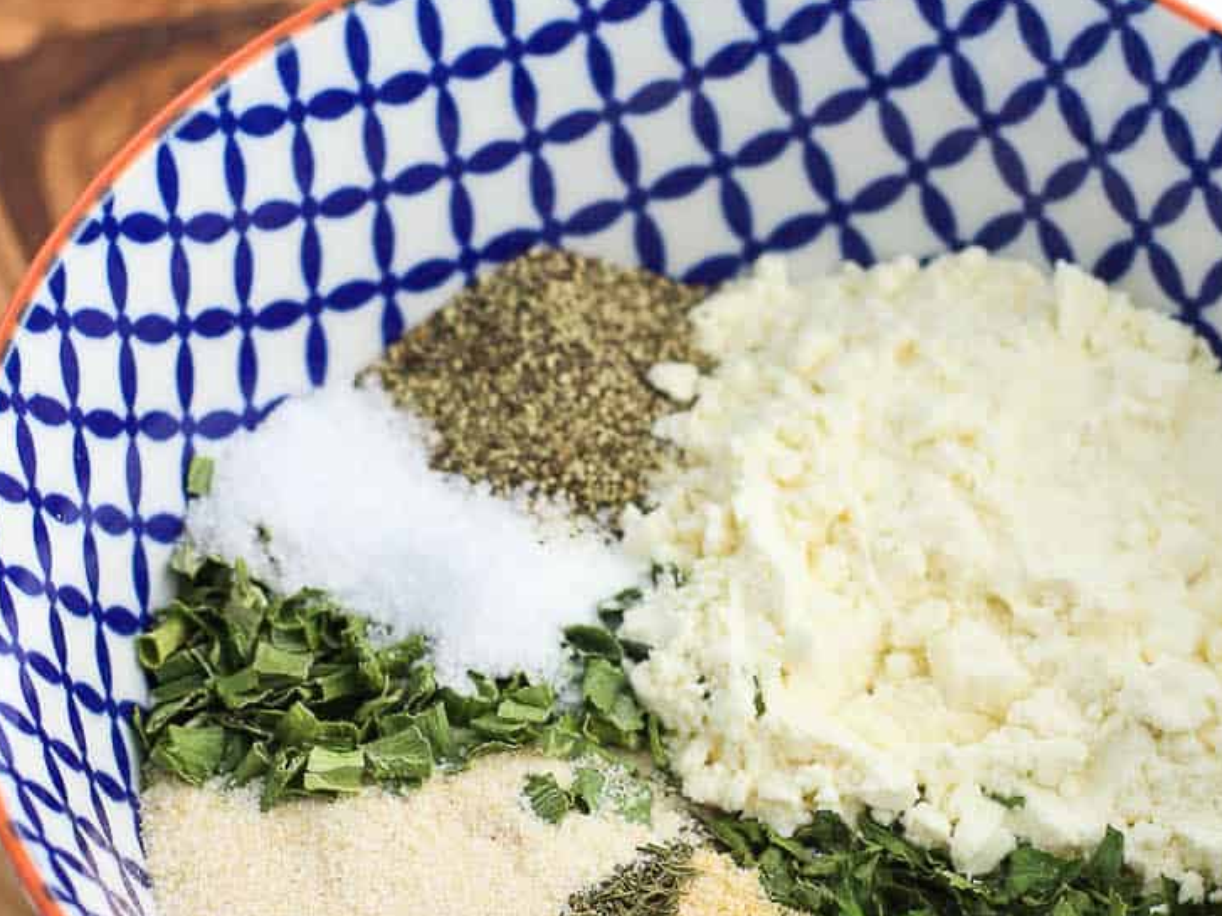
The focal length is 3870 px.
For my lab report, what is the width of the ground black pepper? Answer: The ground black pepper measures 2.7 cm across.
